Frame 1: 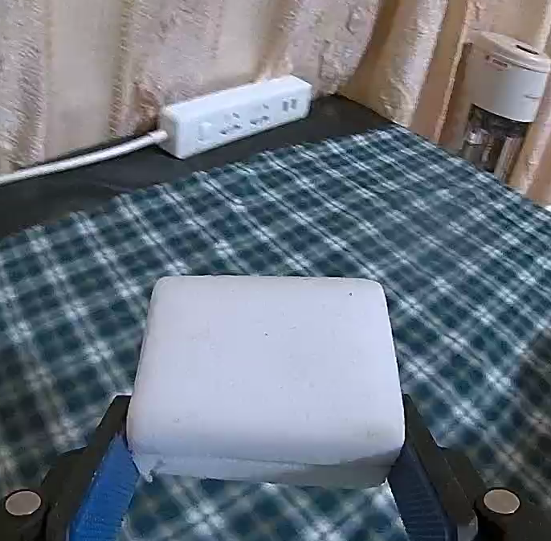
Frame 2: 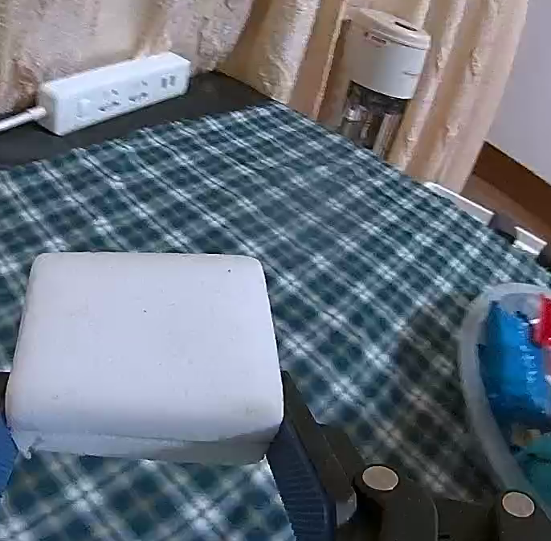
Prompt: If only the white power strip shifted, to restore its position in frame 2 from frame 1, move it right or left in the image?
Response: left

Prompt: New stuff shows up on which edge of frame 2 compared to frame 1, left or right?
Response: right

